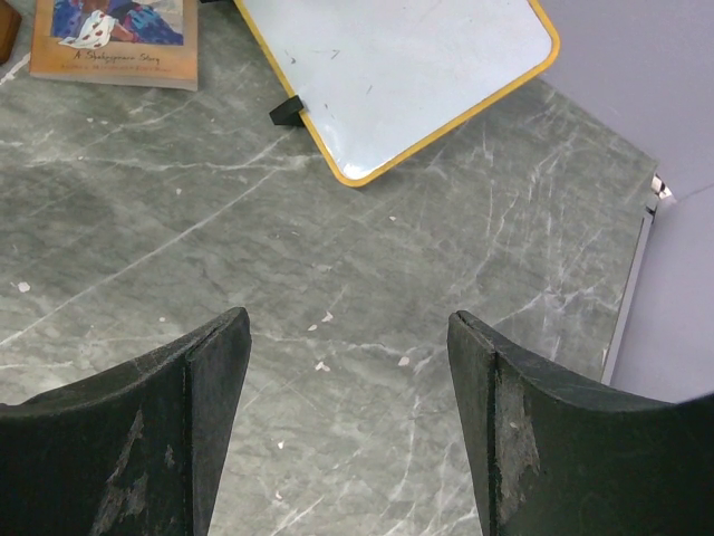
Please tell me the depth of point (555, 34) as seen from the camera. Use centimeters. roughly 34.2 centimeters
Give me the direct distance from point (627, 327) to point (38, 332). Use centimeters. roughly 56.7 centimeters
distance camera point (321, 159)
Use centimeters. roughly 41.3 centimeters
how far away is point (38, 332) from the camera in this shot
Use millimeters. roughly 312 millimeters
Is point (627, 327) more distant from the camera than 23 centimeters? yes
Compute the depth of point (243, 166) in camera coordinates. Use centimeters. roughly 38.9 centimeters
